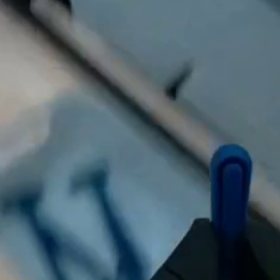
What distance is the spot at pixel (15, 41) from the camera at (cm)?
47.5

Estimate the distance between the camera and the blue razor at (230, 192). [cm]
8.1

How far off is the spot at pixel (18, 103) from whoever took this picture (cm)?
42.6

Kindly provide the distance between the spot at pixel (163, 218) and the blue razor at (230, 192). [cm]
28.6

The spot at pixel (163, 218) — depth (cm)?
36.1

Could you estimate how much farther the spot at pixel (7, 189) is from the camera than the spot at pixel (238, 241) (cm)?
28.5

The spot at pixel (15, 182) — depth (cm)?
37.6

